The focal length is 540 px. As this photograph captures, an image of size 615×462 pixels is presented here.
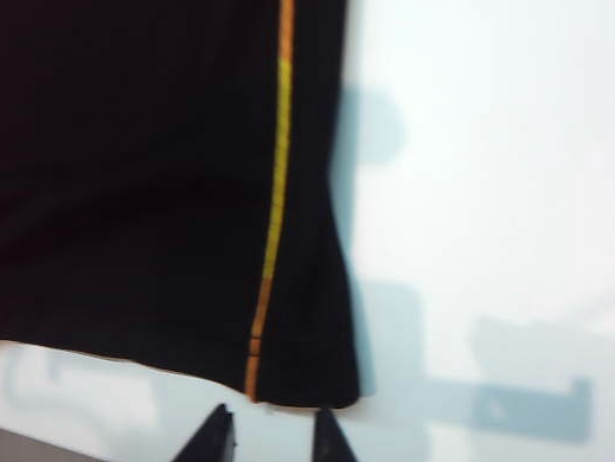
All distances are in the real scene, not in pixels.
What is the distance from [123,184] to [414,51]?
0.122 metres

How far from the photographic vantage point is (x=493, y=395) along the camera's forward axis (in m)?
0.173

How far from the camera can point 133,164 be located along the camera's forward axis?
0.701 feet

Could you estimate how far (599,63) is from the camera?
162 millimetres

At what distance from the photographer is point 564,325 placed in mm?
166

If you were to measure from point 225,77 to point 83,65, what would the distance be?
6.4 centimetres

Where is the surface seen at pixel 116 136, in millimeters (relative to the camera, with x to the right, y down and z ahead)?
(-75, -37, 215)

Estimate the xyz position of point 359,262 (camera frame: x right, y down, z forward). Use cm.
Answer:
(1.8, 1.1, 18.7)

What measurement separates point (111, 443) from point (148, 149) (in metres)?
0.118

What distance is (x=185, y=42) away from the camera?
0.667ft

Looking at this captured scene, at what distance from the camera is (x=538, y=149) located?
167mm

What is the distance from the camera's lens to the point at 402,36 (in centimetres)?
18.2

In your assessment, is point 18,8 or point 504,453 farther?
point 18,8

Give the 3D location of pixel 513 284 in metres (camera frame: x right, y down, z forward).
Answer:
(0.066, 0.017, 0.171)

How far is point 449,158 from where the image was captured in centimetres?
17.7

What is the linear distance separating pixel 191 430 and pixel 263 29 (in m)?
0.153

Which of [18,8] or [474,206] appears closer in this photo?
[474,206]

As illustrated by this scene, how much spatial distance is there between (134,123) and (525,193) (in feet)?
0.480

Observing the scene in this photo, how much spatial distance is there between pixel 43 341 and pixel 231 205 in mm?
104

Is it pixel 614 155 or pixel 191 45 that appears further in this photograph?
pixel 191 45

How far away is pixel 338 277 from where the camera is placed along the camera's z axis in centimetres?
18.7
